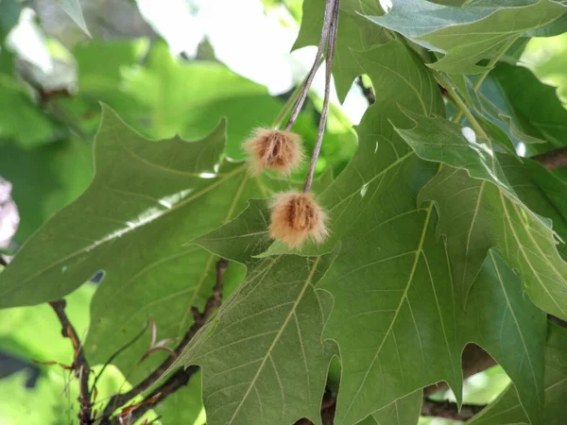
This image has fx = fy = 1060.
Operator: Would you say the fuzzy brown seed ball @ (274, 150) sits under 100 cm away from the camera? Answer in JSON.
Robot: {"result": true}
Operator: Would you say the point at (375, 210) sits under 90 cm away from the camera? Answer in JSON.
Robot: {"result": true}
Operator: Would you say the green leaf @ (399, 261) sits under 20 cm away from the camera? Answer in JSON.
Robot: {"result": false}
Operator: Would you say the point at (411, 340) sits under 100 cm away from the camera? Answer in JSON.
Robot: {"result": true}
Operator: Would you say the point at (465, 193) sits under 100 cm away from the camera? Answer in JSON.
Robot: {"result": true}
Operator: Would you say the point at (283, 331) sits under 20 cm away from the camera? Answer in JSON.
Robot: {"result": false}
